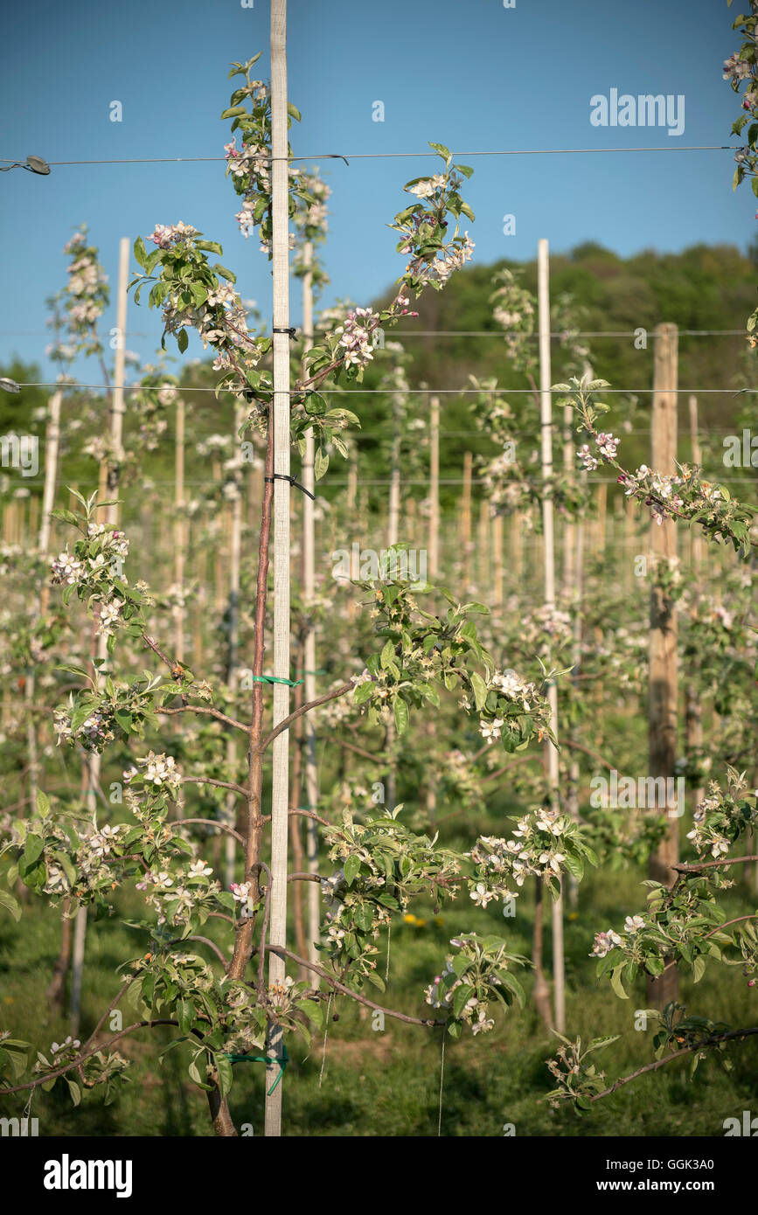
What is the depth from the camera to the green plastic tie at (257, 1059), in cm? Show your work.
Edge pixels: (228, 1059), (288, 1059)
Actual size across the view ≈ 18.3 cm
Size in the image = 288 - 228 = 60 px
Focal length ≈ 950 px
Distance = focal length × actual size / size in the image = 950 × 18.3 / 60 = 289.8 cm
